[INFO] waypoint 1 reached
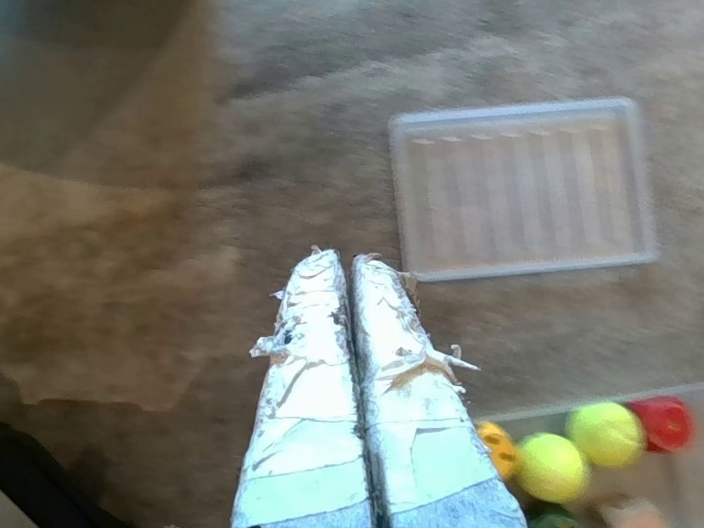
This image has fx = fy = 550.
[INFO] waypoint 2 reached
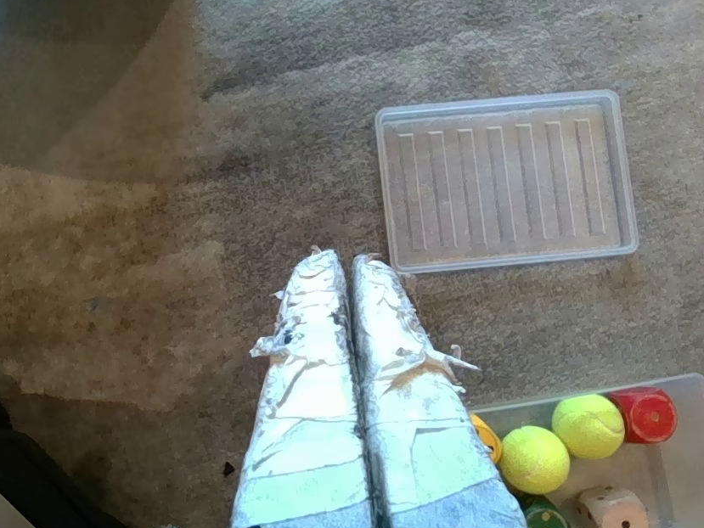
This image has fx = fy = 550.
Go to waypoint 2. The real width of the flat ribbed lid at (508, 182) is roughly 18 centimetres.
